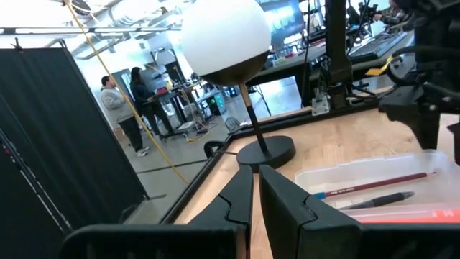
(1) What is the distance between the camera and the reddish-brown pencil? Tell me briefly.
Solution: 13.8 in, roughly.
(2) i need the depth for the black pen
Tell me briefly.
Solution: Looks like 13.1 in.
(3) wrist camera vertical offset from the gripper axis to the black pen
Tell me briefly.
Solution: Target offset 6.0 in down.
